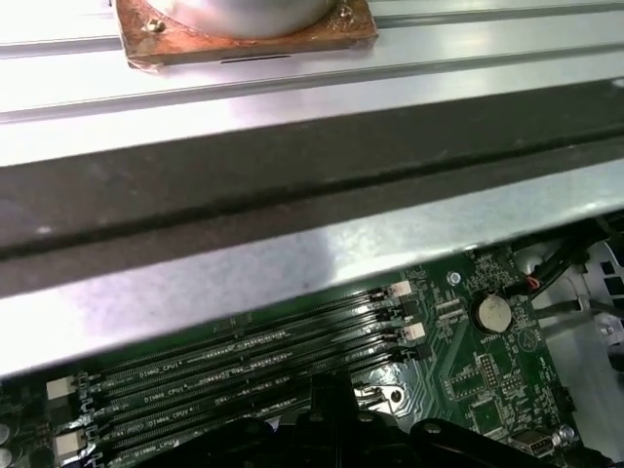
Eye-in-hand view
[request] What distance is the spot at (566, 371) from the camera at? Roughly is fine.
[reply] 9 inches
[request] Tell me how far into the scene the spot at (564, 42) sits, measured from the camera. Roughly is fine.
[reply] 12 inches
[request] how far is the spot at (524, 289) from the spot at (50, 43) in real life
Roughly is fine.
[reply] 12 inches
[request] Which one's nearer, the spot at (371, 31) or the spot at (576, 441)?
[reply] the spot at (576, 441)
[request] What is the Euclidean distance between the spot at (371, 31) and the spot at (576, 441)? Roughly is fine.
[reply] 11 inches
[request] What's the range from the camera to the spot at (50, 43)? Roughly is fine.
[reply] 8 inches
